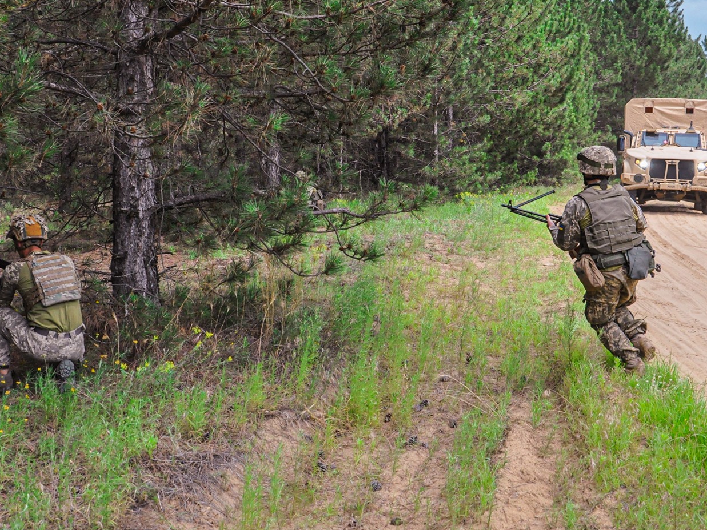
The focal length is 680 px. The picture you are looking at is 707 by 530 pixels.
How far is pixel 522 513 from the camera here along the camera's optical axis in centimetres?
375

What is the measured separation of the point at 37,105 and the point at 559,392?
13.1ft

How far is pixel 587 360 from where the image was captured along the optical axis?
5435 millimetres

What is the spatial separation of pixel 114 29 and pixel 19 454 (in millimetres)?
3213

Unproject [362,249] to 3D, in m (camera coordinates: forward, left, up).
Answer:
(5.46, -0.07, 0.12)

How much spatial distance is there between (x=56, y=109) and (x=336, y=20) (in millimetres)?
2241

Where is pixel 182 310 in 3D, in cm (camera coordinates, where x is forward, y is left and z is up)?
(607, 153, -41)

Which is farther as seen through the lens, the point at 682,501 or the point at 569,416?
the point at 569,416

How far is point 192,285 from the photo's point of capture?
683 cm

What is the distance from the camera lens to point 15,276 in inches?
182

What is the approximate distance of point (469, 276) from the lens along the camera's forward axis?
8299mm

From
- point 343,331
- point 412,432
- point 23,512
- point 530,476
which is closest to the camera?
point 23,512

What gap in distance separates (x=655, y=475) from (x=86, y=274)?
17.0ft

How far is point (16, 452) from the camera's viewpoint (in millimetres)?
4074

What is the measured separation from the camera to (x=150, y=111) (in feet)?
15.2

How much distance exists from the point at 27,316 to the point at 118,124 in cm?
149

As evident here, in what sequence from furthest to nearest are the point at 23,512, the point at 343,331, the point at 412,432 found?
the point at 343,331 → the point at 412,432 → the point at 23,512

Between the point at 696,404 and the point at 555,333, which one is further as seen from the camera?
the point at 555,333

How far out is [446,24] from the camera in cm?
513

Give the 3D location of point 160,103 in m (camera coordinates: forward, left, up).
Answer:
(4.65, 1.33, 1.12)

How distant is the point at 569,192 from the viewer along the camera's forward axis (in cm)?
1802

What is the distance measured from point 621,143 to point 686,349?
1014cm
